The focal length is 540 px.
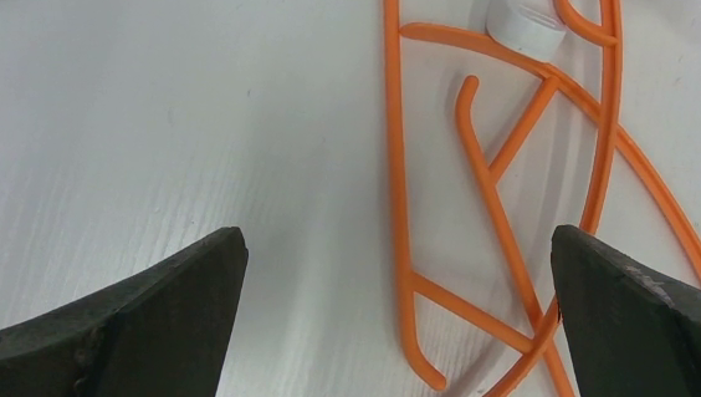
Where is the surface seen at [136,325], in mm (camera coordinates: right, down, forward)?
(-35, 21, 93)

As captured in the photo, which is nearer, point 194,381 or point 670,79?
point 194,381

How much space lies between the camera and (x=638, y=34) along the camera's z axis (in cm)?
24.2

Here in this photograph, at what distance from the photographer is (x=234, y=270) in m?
0.145

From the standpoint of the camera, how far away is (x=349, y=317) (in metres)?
0.221

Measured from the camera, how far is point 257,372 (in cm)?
21.7

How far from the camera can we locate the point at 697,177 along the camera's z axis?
0.786 feet

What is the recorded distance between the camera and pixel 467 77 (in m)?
0.227

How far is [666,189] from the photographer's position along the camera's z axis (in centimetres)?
23.2

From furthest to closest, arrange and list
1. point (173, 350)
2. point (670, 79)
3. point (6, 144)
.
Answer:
point (670, 79)
point (6, 144)
point (173, 350)

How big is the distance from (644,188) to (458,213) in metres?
0.091

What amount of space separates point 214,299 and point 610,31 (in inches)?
7.23

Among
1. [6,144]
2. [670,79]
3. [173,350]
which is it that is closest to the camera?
[173,350]

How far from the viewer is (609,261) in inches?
4.24

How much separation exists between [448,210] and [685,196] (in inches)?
4.60

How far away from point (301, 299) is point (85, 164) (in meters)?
0.098

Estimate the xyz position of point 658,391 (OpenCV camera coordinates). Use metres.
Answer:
(0.051, 0.032, 0.085)

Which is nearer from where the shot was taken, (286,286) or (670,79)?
(286,286)

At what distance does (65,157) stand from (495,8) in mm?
184

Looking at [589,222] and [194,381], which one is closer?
[194,381]

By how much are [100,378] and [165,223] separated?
140 mm

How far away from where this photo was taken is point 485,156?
23.0 centimetres

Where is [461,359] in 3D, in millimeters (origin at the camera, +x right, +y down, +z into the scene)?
(47, 67, 223)
